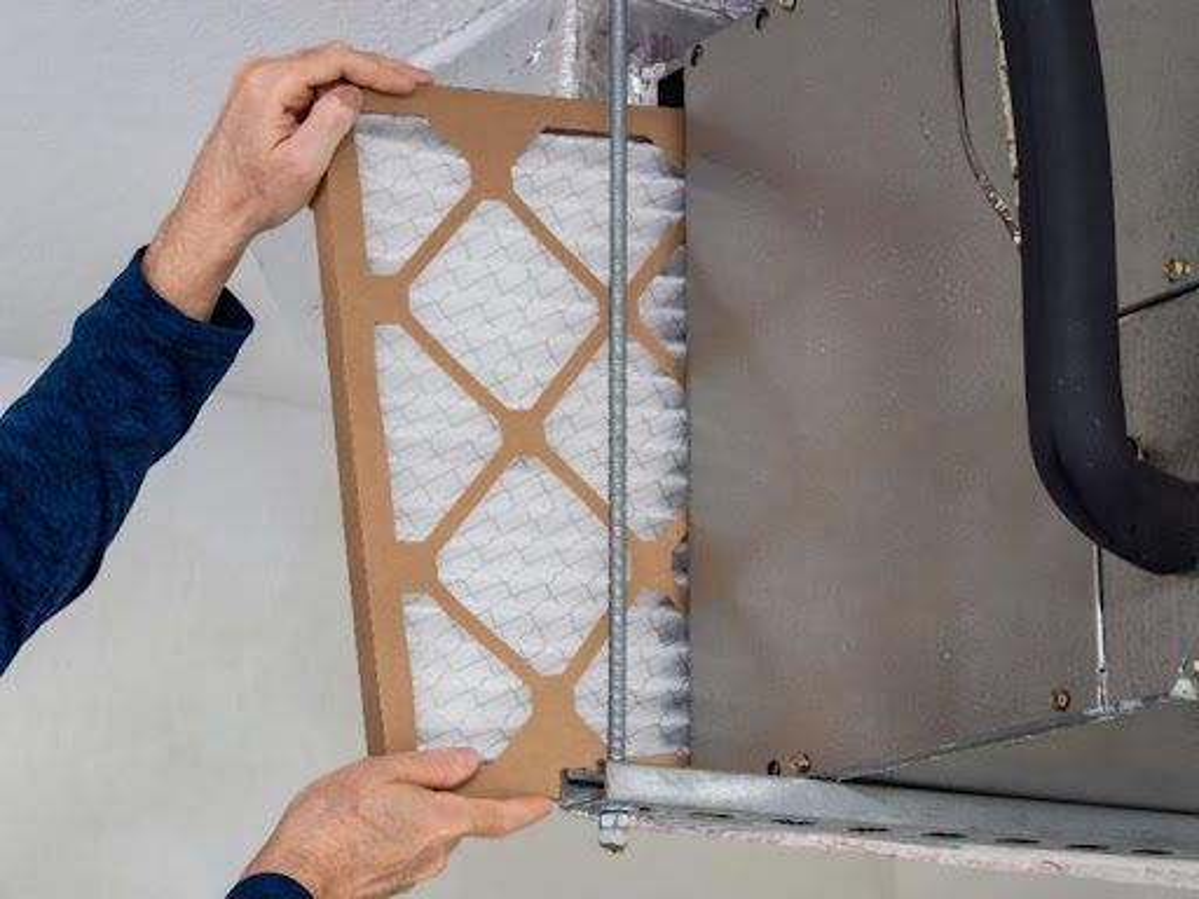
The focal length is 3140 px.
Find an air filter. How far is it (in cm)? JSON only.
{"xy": [506, 427], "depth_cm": 204.8}
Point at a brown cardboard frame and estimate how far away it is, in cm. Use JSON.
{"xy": [364, 431], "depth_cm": 200.4}
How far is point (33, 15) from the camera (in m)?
2.327
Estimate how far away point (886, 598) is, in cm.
188.5
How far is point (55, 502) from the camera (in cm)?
227.4
